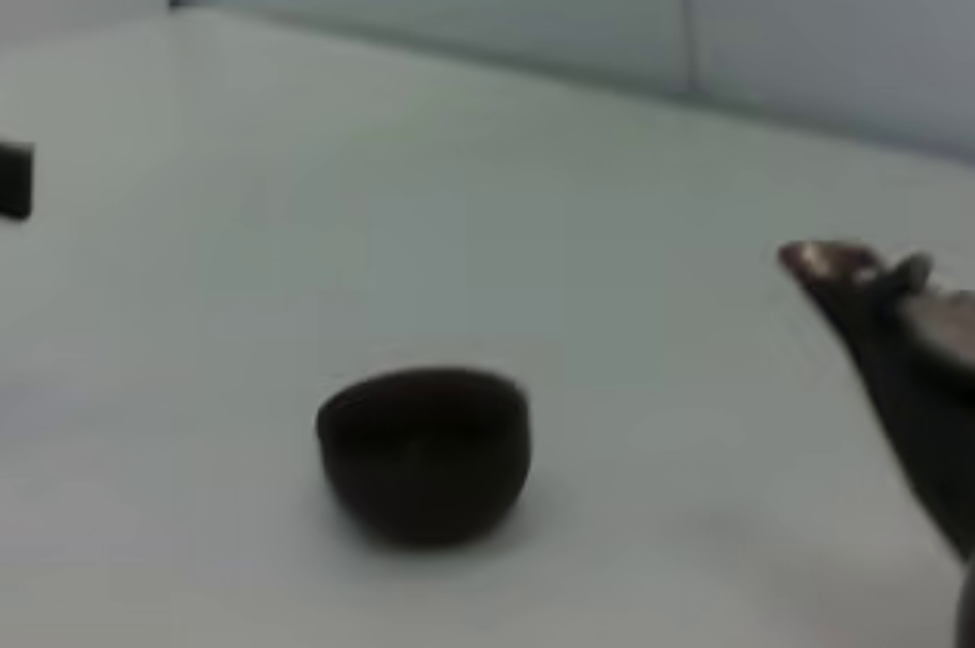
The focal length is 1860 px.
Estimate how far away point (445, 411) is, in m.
0.450
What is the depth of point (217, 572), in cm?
44.0
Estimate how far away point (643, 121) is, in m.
0.763
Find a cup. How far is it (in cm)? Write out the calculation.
Location: (421, 448)
Opposite edges: (322, 468), (528, 450)
Apparent size = √((528 − 322)² + (468 − 450)²) = 207 px
Physical size ≈ 4.8 cm
Distance from the camera = focal length × physical size ÷ apparent size = 1860 × 4.8 ÷ 207 = 43.1 cm
